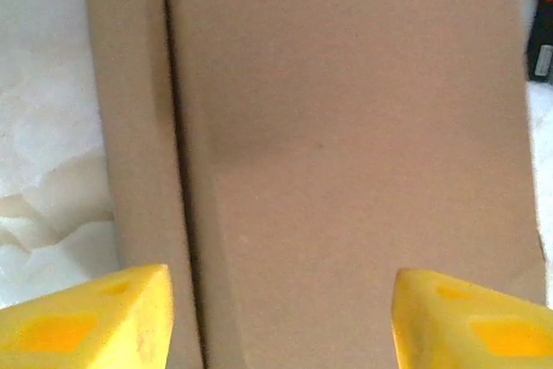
How far sideways must you move the gripper to be aligned with the box at [344, 12] (centimeters)? Tell me briefly.
1.6 cm right, roughly.
Teleop check: in the wrist view, should I jog up or down to line up with the box at [344, 12], and how far (centimeters)? Answer in a sentence.
Jog 4.1 cm up.
